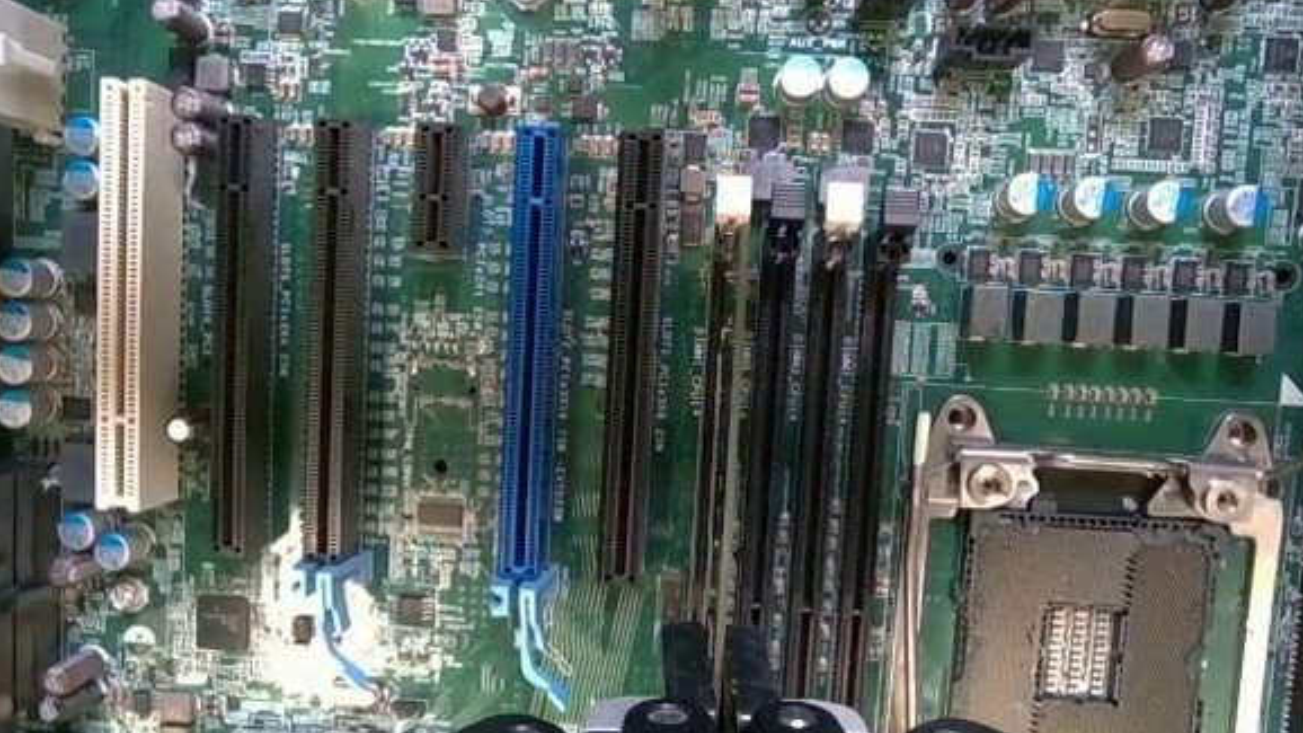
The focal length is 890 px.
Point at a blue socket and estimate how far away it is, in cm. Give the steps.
Location: (526, 348)
Edges: (528, 127), (528, 682)
Size in pixels = 682 - 127 = 555 px
Physical size ~ 10.8 cm
Distance from the camera = focal length * physical size / size in pixels = 890 * 10.8 / 555 = 17.3 cm
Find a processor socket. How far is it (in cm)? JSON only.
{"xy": [1083, 628], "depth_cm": 18.1}
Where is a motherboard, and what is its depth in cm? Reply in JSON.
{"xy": [465, 416], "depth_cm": 18.6}
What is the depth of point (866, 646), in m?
0.182
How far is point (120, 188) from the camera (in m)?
0.170
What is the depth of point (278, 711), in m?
0.192
